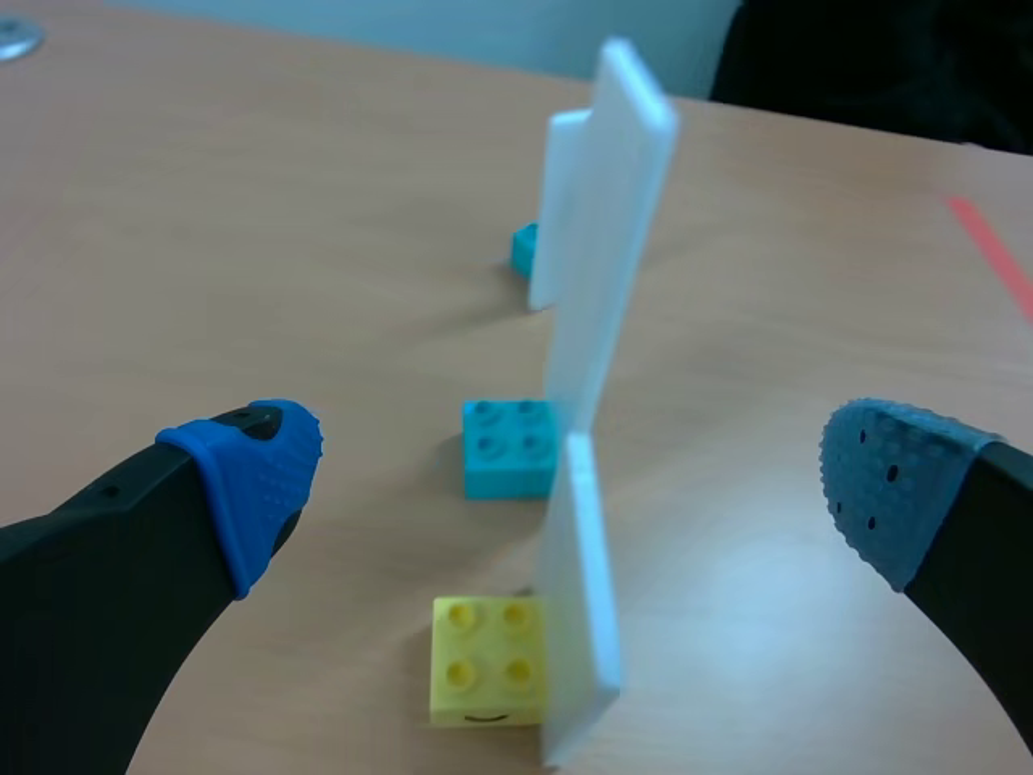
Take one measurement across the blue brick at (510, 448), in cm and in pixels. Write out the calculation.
True size ≈ 3.5 cm
Endpoints: (510, 401), (510, 498)
Apparent size = 498 − 401 = 97 px
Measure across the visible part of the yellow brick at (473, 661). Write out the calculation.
True size ≈ 3.1 cm
Endpoints: (431, 661), (544, 661)
Apparent size = 544 − 431 = 113 px
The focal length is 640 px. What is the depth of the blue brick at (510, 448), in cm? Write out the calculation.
Depth = focal length × true size ÷ apparent size = 640 × 3.5 ÷ 97 = 23.1 cm
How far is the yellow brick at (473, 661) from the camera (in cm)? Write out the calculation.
Depth = focal length × true size ÷ apparent size = 640 × 3.1 ÷ 113 = 17.6 cm
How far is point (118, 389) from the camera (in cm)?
24.6
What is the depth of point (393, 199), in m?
0.348
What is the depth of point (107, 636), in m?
0.069
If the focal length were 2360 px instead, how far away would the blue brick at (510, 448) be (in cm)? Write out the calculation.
Depth = focal length × true size ÷ apparent size = 2360 × 3.5 ÷ 97 = 85.2 cm
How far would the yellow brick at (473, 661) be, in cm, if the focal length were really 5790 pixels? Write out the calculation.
Depth = focal length × true size ÷ apparent size = 5790 × 3.1 ÷ 113 = 158.8 cm
